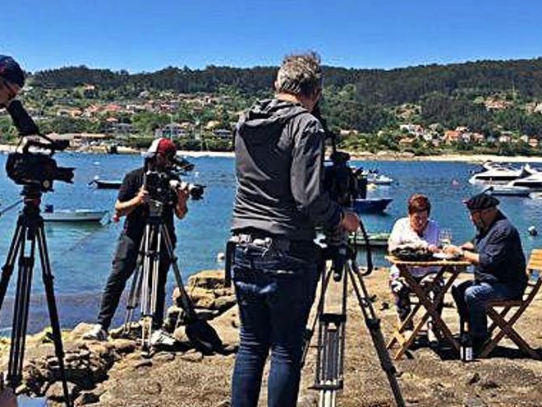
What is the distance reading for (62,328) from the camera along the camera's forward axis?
42.5 ft

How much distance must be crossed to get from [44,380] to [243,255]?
2376mm

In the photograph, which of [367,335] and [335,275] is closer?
[335,275]

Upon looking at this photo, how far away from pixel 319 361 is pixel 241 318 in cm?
80

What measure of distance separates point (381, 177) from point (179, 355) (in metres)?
63.0

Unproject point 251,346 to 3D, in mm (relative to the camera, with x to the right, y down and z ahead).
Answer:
(-87, 646, 3921)

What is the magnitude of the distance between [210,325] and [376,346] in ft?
9.83

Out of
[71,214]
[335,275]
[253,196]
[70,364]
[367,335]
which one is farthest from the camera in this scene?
[71,214]

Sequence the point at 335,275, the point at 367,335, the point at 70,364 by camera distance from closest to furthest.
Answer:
the point at 335,275 → the point at 70,364 → the point at 367,335

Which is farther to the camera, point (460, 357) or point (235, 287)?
point (460, 357)

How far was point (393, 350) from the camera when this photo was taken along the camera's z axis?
682 centimetres

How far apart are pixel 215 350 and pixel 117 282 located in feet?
3.03

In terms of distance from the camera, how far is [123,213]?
21.7 feet

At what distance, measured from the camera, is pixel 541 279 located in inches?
266

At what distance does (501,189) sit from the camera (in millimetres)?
63035

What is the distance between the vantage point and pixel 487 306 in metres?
6.70

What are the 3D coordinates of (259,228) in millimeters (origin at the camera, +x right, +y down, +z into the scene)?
(-52, 112, 3812)

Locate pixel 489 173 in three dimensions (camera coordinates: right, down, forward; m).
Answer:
(17.95, -2.43, 71.58)

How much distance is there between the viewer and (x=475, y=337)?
6715 millimetres

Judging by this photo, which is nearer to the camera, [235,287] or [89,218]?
[235,287]

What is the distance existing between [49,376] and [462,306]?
326cm

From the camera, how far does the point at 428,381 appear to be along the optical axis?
5.95 meters

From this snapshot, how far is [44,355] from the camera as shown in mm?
5871
